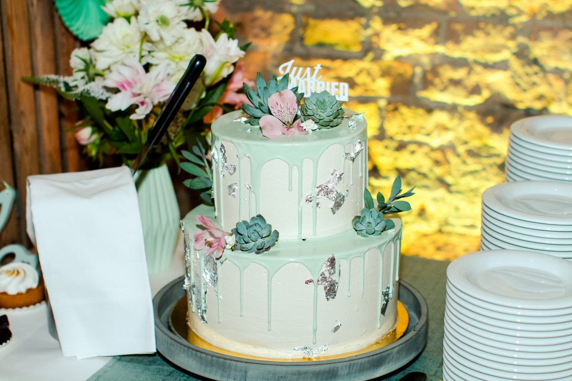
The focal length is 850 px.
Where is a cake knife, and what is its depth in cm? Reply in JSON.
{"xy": [171, 108], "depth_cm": 96.1}
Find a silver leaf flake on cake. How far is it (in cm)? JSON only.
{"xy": [329, 278], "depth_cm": 90.1}
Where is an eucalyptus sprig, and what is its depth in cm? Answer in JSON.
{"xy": [198, 172], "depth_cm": 99.6}
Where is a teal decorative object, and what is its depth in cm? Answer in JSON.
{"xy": [158, 215], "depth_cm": 115.6}
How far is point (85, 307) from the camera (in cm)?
92.3
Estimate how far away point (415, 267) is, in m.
1.190
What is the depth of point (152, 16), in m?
1.080
